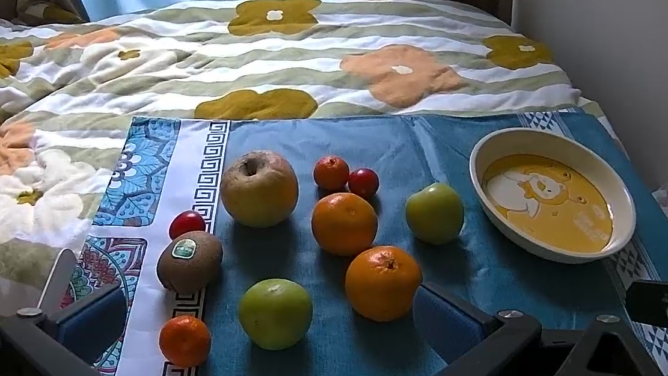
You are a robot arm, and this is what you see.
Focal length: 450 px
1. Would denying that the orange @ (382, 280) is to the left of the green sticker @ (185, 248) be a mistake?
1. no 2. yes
1
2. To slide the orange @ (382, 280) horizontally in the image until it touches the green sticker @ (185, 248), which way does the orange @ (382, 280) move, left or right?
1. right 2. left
2
